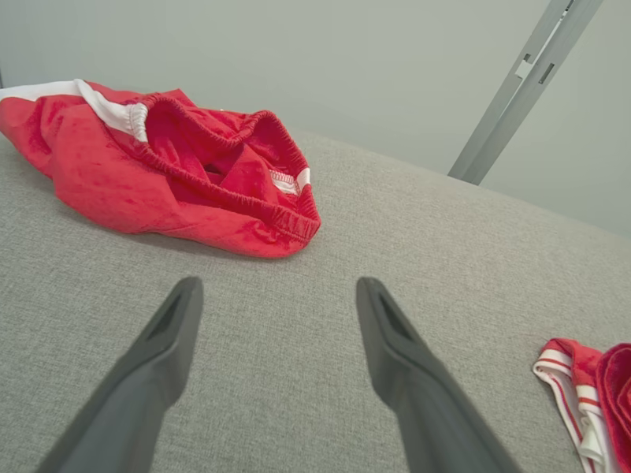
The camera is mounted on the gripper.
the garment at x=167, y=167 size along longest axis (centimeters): 23
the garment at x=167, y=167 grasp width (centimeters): 9
